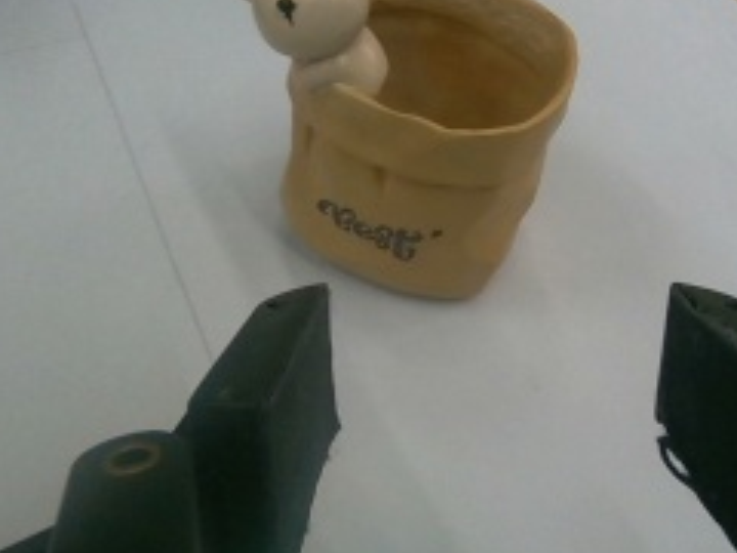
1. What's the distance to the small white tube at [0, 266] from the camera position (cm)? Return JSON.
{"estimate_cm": null}
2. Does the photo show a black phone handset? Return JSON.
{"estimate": false}
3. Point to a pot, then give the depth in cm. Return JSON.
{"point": [434, 127], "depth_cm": 16.4}
